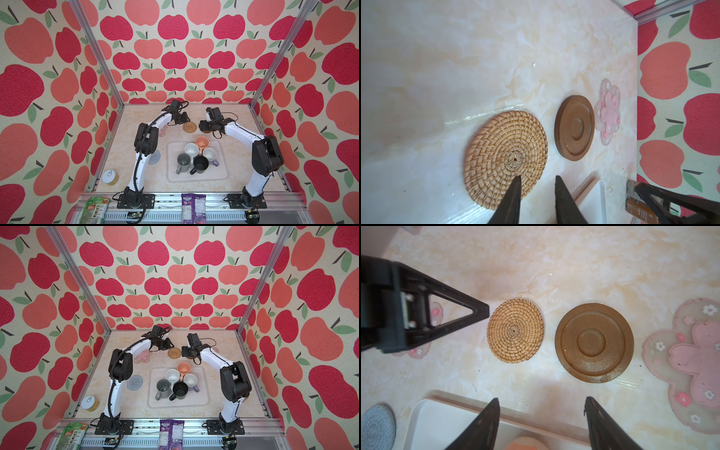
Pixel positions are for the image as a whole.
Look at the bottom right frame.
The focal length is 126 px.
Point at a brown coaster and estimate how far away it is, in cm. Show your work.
Pixel: (594, 342)
Opposite edges: (555, 343), (633, 343)
Apparent size = 633 - 555 = 78 px
Physical size ~ 10.8 cm
Distance from the camera = focal length * physical size / apparent size = 126 * 10.8 / 78 = 17.4 cm
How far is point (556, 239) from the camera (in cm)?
23.9
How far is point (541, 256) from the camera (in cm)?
24.0
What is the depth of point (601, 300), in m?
0.20
